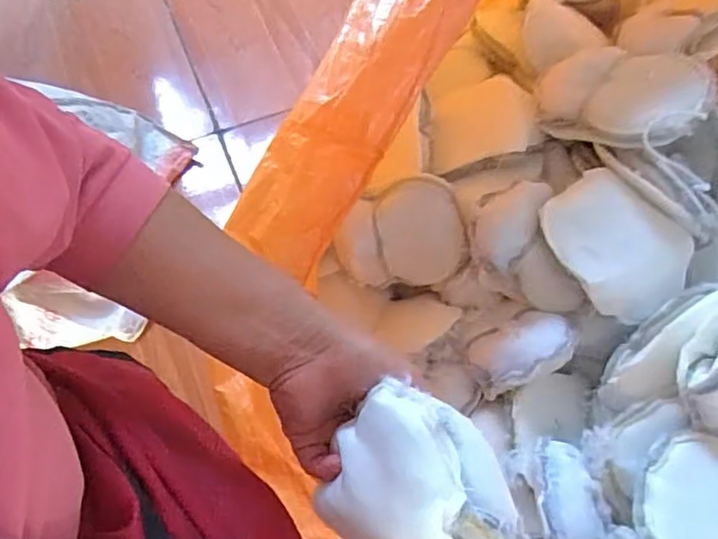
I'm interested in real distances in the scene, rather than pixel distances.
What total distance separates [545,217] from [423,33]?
0.827 ft

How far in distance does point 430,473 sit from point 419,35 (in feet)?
1.477

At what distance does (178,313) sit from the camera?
366mm

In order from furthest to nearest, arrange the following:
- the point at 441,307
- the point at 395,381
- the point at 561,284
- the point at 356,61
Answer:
the point at 441,307 → the point at 561,284 → the point at 356,61 → the point at 395,381

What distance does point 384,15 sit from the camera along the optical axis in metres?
0.615

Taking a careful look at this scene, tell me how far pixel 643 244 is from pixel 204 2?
952 millimetres

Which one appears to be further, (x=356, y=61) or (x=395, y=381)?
(x=356, y=61)

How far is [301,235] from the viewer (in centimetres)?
64.0

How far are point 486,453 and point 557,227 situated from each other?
1.470 feet

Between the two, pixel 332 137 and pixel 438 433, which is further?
pixel 332 137

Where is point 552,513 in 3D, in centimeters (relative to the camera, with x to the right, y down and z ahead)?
(19.6, 25.1, 63.1)

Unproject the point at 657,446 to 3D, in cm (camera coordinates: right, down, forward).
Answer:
(30.5, 18.5, 65.3)

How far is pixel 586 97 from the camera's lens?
2.523 ft

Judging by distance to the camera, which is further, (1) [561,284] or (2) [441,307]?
(2) [441,307]

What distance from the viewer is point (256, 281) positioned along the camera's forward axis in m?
0.370

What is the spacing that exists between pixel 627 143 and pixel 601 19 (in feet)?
1.009

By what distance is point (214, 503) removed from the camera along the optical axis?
14.54 inches

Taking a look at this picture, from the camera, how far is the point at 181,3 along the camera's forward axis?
1223mm

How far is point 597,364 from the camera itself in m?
0.769

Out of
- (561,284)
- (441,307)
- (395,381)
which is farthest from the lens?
(441,307)

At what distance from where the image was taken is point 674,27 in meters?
0.846

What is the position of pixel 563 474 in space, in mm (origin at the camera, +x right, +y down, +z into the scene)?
(213, 217, 650)

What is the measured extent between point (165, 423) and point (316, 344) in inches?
4.85
